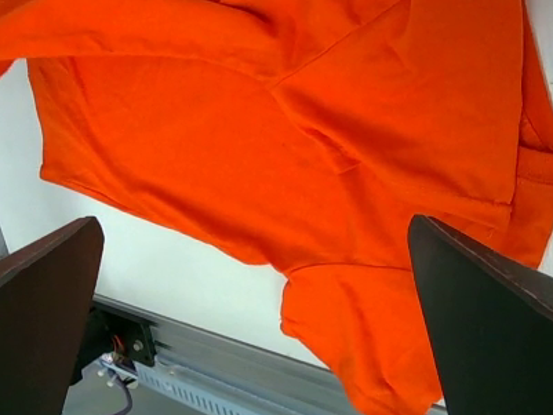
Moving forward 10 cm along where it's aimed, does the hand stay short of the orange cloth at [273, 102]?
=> Yes.
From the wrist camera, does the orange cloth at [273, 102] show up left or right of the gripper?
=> Right.
